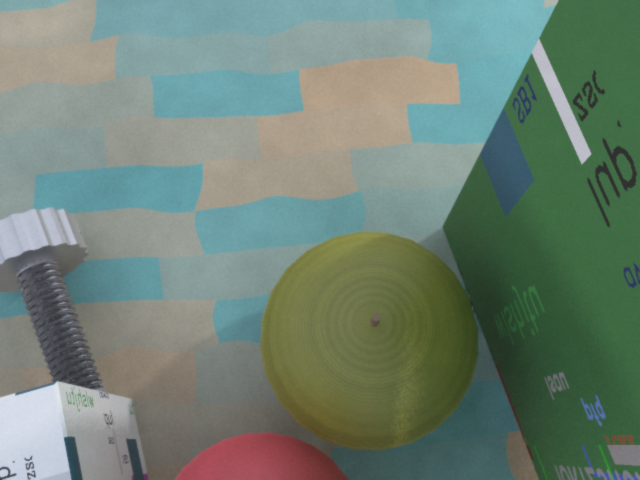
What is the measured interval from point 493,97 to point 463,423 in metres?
0.133

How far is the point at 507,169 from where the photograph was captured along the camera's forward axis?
0.196m

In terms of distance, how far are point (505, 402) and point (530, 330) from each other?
60mm

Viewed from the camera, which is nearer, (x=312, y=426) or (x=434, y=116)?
(x=312, y=426)

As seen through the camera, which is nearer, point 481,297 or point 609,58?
point 609,58

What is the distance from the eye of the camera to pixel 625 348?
15.8cm

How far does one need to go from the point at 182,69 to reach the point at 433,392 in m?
0.176

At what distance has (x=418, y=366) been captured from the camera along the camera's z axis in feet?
0.690

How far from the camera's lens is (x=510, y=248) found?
213 millimetres

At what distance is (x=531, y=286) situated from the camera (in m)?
0.206

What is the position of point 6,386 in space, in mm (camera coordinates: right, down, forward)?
(-118, 55, 272)

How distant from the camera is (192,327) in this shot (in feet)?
0.911

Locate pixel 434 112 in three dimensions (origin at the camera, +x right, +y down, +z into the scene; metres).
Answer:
(0.047, -0.053, 0.301)

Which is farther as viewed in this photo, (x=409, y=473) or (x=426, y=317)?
(x=409, y=473)

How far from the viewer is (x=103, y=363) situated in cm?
27.4

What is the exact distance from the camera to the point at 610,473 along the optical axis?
0.190 meters

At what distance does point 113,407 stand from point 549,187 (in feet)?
0.518
